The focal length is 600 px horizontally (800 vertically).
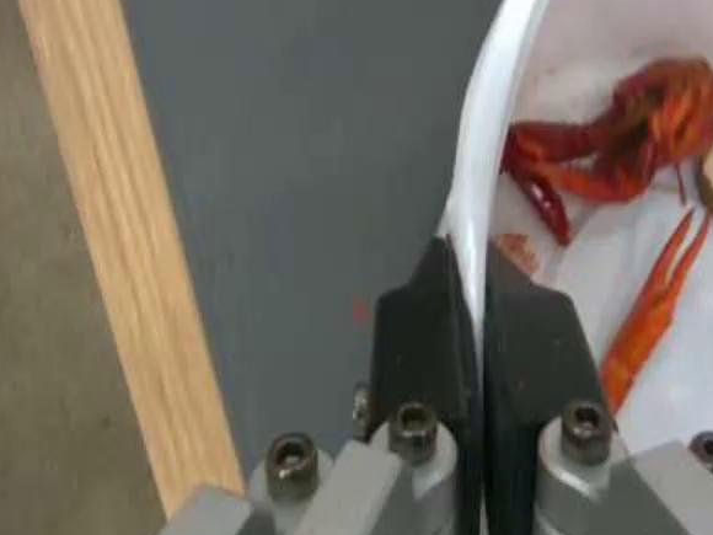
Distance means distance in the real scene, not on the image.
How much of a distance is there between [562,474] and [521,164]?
0.114m

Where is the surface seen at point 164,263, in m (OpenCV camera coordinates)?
(-0.057, -0.001, 0.185)

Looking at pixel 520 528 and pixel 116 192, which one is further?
pixel 116 192

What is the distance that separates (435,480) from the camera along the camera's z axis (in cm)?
8.6

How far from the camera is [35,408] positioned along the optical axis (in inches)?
35.76

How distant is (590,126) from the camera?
18.7cm

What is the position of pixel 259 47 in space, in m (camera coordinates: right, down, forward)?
(-0.032, -0.055, 0.204)

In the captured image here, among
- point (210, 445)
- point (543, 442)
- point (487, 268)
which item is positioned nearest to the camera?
point (543, 442)

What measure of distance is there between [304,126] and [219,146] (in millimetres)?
28

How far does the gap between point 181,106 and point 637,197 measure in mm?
149

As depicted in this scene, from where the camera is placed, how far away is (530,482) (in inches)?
3.65

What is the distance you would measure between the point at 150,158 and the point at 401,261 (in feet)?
0.270

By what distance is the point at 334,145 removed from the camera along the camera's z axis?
203 mm

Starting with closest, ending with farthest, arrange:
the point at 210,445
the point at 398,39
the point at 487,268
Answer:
the point at 487,268 < the point at 210,445 < the point at 398,39

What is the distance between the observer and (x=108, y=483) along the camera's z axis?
910 millimetres

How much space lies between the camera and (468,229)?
4.76 inches

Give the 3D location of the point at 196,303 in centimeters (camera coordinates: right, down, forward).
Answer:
(-4.8, 0.8, 18.5)

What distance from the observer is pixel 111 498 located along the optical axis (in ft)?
2.977

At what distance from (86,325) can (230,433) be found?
0.847 meters

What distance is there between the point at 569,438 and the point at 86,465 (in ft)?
3.111

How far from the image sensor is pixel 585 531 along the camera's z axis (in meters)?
0.084

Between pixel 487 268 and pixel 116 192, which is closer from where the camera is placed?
pixel 487 268
